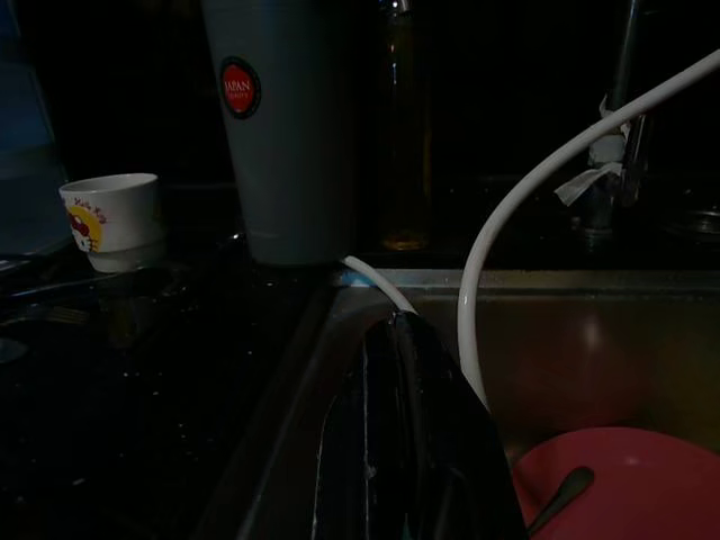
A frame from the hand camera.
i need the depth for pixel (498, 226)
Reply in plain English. The depth of pixel (498, 226) is 30.5 centimetres.
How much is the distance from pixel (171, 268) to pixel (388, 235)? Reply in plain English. The Euclidean distance from pixel (171, 268) to pixel (388, 235) measures 21.7 centimetres.
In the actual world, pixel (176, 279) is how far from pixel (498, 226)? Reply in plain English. Measured in 3D, the distance from pixel (176, 279) to pixel (498, 226) is 28.9 centimetres.
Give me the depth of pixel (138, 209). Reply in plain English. Pixel (138, 209) has a depth from the camera of 43.4 centimetres.
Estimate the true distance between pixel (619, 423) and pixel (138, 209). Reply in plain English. Going straight from pixel (619, 423) to pixel (138, 209) covers 51.7 centimetres.
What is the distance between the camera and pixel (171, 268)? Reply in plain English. As far as I can tell, pixel (171, 268) is 44.1 centimetres from the camera.
